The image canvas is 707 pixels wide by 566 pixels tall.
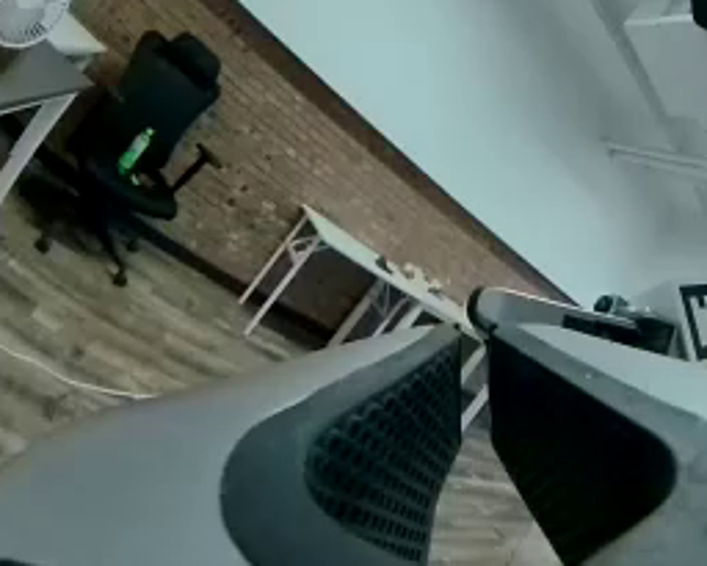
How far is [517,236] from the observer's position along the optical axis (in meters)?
3.431

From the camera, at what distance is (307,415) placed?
8.6cm

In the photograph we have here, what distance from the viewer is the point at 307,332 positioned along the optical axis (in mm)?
3245

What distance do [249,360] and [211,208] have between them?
954mm

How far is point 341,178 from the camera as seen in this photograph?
2842 millimetres

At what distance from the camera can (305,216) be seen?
2.769m

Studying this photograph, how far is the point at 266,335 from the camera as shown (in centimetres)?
277.3

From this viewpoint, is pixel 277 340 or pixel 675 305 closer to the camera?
pixel 675 305

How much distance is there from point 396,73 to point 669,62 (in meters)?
1.795

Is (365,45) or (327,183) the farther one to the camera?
(327,183)

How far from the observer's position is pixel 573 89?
115.31 inches

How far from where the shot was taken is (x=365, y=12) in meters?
2.212

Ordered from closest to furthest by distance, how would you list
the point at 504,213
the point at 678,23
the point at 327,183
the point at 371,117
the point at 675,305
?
the point at 675,305
the point at 678,23
the point at 371,117
the point at 327,183
the point at 504,213

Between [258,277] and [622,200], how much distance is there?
3.591 metres

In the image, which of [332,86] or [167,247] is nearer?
[332,86]

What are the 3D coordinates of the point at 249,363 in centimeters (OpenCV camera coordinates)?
(-54.8, 43.2, 239.2)

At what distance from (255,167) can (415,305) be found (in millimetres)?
1350

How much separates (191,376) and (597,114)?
3657 millimetres

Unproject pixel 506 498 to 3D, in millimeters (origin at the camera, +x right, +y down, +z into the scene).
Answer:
(923, 1493, 2746)

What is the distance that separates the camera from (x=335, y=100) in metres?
2.561

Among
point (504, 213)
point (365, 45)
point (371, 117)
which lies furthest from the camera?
point (504, 213)

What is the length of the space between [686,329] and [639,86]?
11.612 ft

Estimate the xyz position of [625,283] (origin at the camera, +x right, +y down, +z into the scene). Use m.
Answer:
(3.123, 0.189, 4.372)
